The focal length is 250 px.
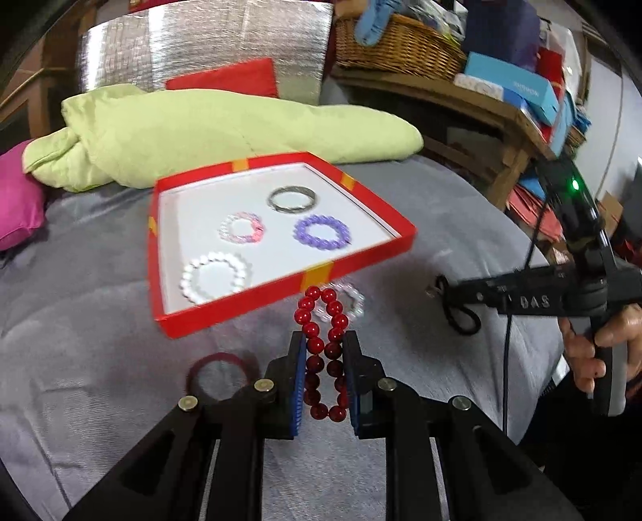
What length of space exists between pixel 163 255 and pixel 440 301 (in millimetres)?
294

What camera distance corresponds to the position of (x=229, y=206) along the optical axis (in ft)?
0.97

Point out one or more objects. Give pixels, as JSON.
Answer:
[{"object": "red bead bracelet", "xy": [324, 341]}]

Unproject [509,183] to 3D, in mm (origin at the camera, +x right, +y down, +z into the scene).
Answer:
(577, -280, 551)

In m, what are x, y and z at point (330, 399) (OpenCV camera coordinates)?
(0.007, 0.086, 0.155)

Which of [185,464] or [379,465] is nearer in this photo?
[185,464]

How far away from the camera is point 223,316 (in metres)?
0.18

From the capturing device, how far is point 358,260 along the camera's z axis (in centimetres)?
22.9

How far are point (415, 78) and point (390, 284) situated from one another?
0.67 metres

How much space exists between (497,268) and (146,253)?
0.45m

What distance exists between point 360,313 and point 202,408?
0.16 metres

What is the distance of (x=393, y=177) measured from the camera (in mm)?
445

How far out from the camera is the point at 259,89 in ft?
2.24

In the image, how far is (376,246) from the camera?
0.23 meters

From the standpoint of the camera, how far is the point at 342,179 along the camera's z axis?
1.126 feet

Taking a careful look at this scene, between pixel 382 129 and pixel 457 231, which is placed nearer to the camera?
pixel 457 231

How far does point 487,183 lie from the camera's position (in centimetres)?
65.2
